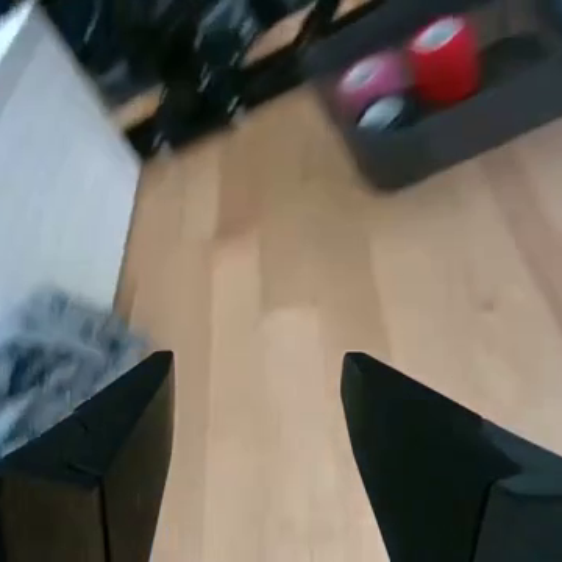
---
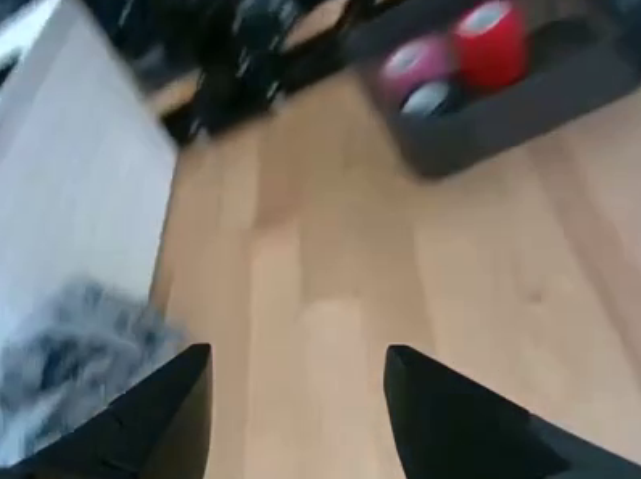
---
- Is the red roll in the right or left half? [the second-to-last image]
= right
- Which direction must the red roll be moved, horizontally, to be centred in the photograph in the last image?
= left
